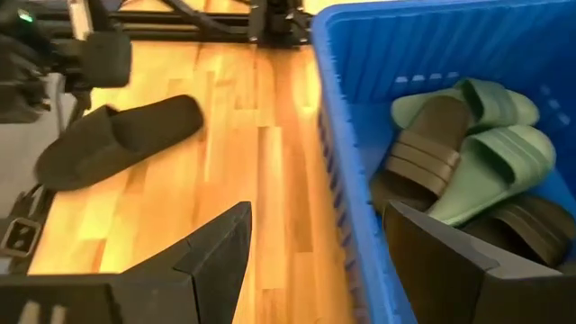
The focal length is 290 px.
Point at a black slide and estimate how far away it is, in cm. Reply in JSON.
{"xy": [114, 138], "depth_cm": 45.0}
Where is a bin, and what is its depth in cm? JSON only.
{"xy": [397, 49], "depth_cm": 46.2}
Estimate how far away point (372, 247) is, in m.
0.256
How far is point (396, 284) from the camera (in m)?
0.426
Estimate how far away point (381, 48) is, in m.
0.457
